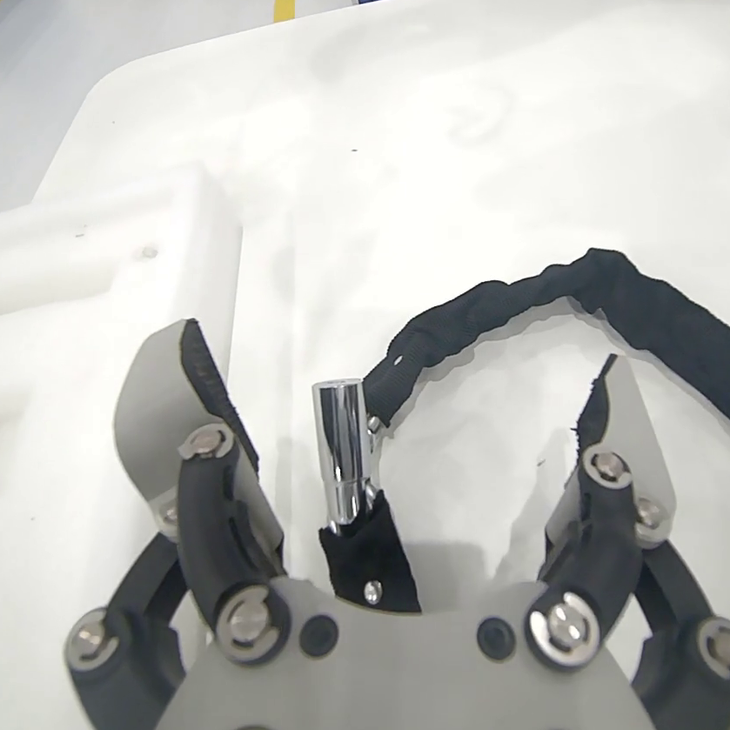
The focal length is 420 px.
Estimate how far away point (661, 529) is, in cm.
8.1
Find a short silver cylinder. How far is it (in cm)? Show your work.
Position in the image: (339, 402)
Endpoints: (337, 381), (352, 521)
Span in pixels = sqrt((352 - 337)^2 + (521 - 381)^2) = 141 px
Physical span: about 4.7 cm
Depth = focal length * physical span / span in pixels = 420 * 4.7 / 141 = 14.0 cm
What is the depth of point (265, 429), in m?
0.19
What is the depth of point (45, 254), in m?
0.22
